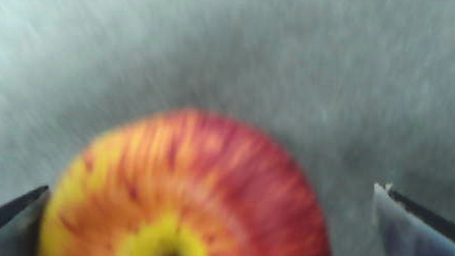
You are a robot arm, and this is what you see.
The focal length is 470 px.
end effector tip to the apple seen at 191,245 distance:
1.4 inches.
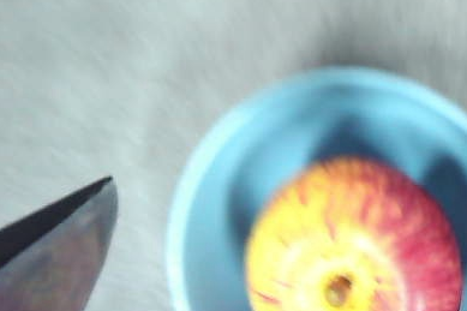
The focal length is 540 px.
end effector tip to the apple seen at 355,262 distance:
1.8 inches.
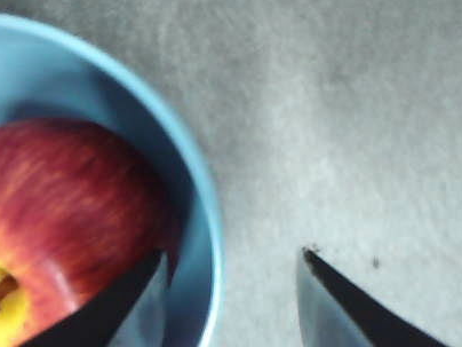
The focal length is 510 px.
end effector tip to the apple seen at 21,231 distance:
2.1 inches.
